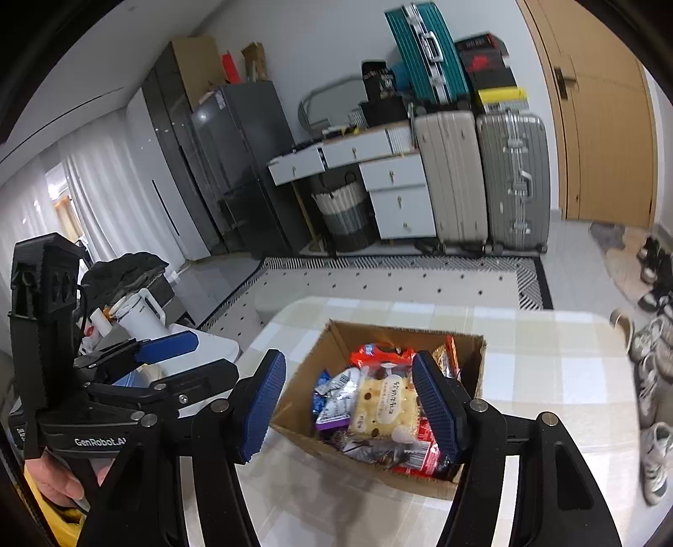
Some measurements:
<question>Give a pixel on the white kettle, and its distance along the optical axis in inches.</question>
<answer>(135,316), 29.4 inches</answer>
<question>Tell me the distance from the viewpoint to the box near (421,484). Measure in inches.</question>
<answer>The camera is 6.8 inches from the box near (421,484).</answer>
